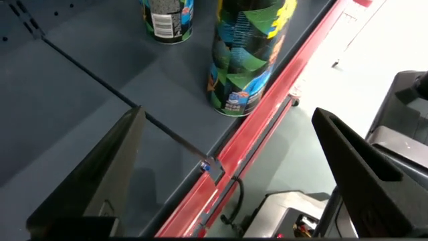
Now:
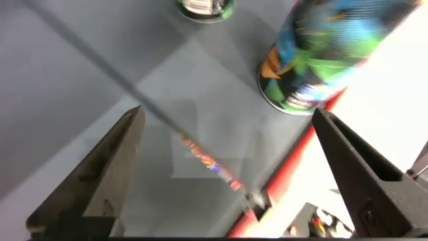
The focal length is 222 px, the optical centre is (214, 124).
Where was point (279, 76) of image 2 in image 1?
[214, 88]
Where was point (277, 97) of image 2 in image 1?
[218, 105]
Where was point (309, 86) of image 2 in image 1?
[235, 94]
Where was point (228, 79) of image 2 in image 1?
[183, 95]
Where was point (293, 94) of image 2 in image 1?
[227, 100]
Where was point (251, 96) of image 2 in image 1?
[201, 106]
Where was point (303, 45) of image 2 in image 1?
[220, 65]
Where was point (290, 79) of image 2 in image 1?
[221, 89]
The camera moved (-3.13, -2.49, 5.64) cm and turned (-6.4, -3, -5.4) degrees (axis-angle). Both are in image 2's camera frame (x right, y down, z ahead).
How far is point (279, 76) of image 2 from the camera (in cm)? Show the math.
Same point in image 1: (214, 88)
Lens distortion: small
With the camera's turn undone = (214, 88) rotated by (6.4, 3, 5.4) degrees = (230, 63)
Shift in x = 230 - 279 = -49 px
Pixels from centre = 230 - 214 = 16 px
Depth = (focal length × move right - pixels from centre × move ahead) / shift = (222 × (-3.13) - 16 × 5.64) / (-49) = (-694.86 - 90.24) / (-49) = -785.1 / (-49) = 16.0 cm
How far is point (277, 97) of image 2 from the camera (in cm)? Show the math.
Same point in image 1: (218, 105)
Lens distortion: small
With the camera's turn undone = (218, 105) rotated by (6.4, 3, 5.4) degrees = (233, 81)
Shift in x = 233 - 277 = -44 px
Pixels from centre = 233 - 214 = 19 px
Depth = (focal length × move right - pixels from centre × move ahead) / shift = (222 × (-3.13) - 19 × 5.64) / (-44) = (-694.86 - 107.16) / (-44) = -802.02 / (-44) = 18.2 cm
